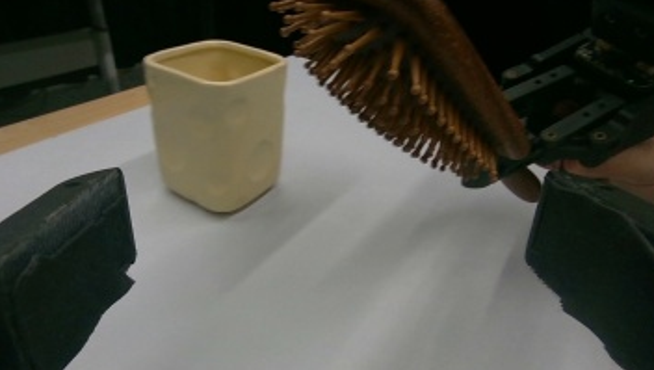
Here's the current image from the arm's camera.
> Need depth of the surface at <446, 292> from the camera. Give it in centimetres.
27.8 cm.
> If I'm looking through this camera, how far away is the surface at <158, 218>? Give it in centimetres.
30.6 cm.
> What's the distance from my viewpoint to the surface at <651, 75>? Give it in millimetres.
226 mm.
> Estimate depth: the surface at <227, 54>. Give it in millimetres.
328 mm.
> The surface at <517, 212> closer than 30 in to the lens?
Yes.
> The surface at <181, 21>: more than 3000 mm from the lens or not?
No.
